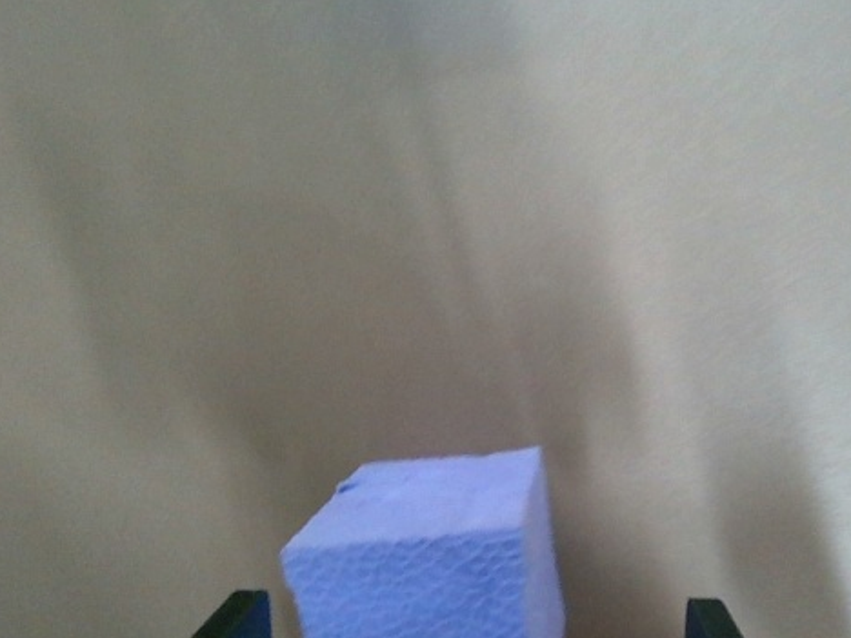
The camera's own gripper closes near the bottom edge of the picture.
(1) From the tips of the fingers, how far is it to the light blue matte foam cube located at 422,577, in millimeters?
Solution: I'd put it at 19 millimeters.
